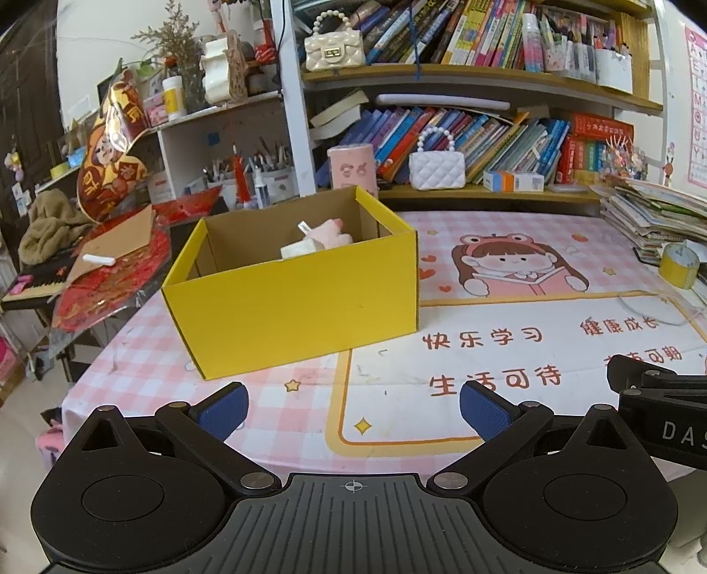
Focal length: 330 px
Q: Depth-wise, pixel (x=281, y=30) or the open yellow cardboard box seen at (x=291, y=296): which comes first?
A: open yellow cardboard box seen at (x=291, y=296)
Q: Does pixel (x=101, y=359) or pixel (x=548, y=189) sit farther from the camera?
A: pixel (x=548, y=189)
Q: Can you estimate how far the open yellow cardboard box seen at (x=291, y=296) is from pixel (x=344, y=93) (centimeters)? Roughly is fine.
A: 63
Q: depth of pixel (x=132, y=201)
Measure in centimeters. Roughly is fine.
A: 84
Q: What is the Euclidean distance between pixel (x=242, y=73) and pixel (x=101, y=359) (centimeters)? Roughly is fine.
A: 65
Q: Is pixel (x=344, y=93) farther from the camera than pixel (x=548, y=555), or is it the other way around?
A: pixel (x=344, y=93)
Q: Estimate depth: pixel (x=242, y=73). Measure in centimeters. Roughly is fine.
A: 58
